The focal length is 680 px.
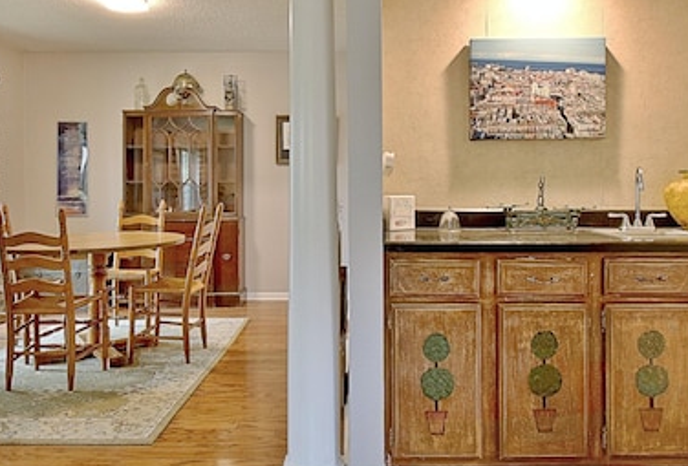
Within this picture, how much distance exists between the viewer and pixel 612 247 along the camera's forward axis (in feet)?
8.15

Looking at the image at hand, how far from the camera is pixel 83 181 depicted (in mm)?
6442

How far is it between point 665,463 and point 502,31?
1934 millimetres

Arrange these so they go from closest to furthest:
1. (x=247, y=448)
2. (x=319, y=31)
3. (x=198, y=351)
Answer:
(x=319, y=31) < (x=247, y=448) < (x=198, y=351)

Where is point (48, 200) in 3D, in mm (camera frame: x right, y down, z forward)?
(-2770, -319, 6463)

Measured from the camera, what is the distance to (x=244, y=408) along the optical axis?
344 cm

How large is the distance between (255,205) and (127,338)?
2.34 m

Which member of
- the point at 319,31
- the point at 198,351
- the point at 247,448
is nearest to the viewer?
the point at 319,31

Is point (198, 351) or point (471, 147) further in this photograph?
point (198, 351)

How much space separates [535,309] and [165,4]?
348 cm

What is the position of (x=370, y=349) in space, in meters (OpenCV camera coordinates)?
(0.10, 0.41, 2.46)

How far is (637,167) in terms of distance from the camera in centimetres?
320

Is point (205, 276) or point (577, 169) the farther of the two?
point (205, 276)

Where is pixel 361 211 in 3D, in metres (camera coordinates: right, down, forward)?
(0.06, -0.08, 2.40)

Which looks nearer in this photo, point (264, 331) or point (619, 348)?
point (619, 348)

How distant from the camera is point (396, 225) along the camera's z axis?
293 cm

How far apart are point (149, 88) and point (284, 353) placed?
10.4ft

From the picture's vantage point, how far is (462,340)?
8.19 ft

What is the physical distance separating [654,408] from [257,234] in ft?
14.6

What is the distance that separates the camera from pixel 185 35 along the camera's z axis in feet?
18.6

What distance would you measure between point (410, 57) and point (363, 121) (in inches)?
36.4

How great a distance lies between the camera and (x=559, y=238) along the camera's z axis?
8.66 ft

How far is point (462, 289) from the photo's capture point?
2488mm
